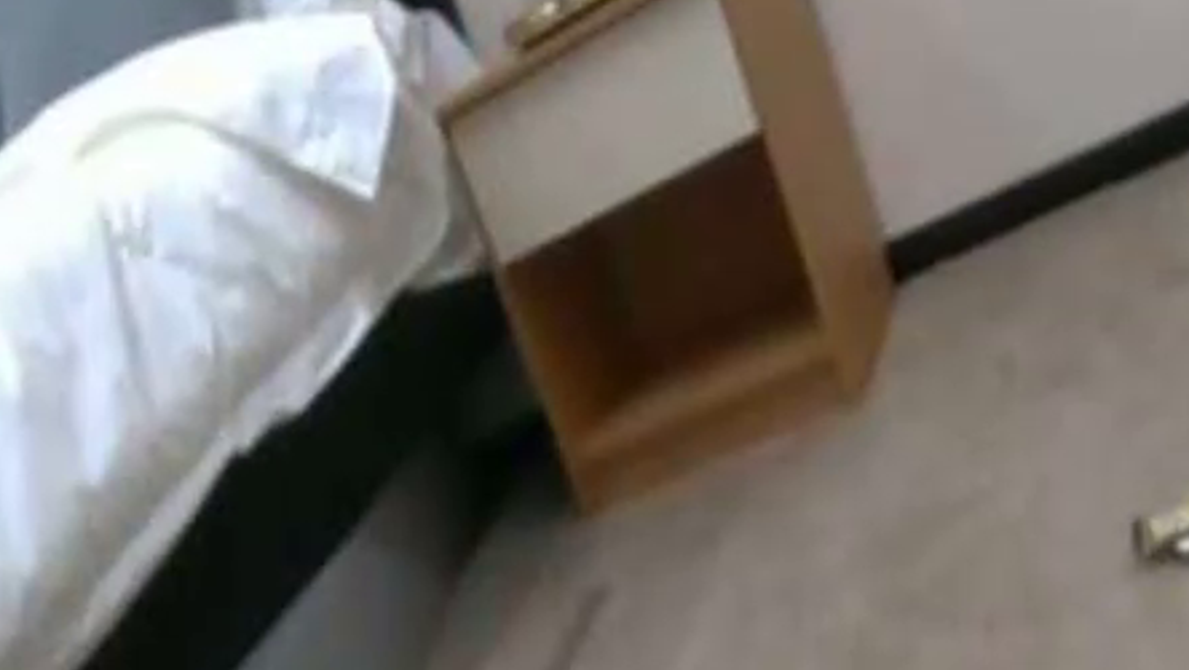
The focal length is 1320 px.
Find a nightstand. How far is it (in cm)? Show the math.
Position in the image: (686, 360)
Endpoints: (496, 269), (856, 149)
Apparent size = sqrt((856 - 496)^2 + (269 - 149)^2) = 379 px
Physical size: about 47.7 cm
Depth = focal length * physical size / apparent size = 1320 * 47.7 / 379 = 166.1 cm
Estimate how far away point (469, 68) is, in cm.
181.0
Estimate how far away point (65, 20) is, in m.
1.590
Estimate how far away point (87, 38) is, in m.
1.575
